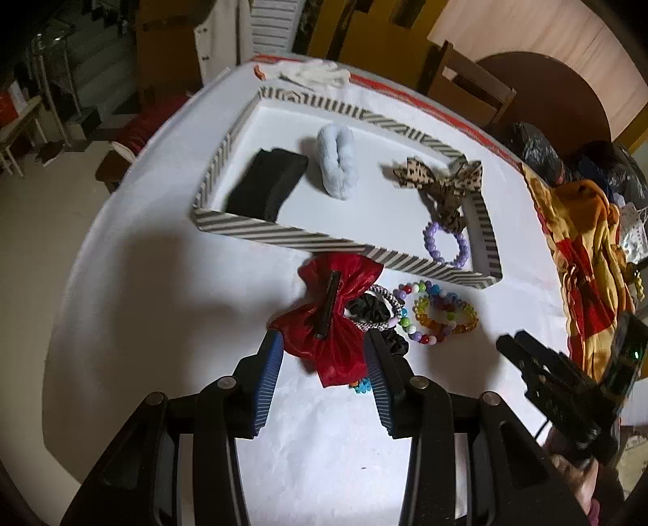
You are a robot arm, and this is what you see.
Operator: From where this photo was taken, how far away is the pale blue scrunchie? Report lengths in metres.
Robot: 0.228 m.
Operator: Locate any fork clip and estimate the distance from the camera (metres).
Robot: I don't see the fork clip anywhere in the frame.
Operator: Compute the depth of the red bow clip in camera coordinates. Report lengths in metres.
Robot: 0.182 m.
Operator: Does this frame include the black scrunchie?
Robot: Yep.
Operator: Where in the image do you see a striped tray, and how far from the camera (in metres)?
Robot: (283, 236), 0.203 m
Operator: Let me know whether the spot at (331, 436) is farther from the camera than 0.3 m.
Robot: Nope.
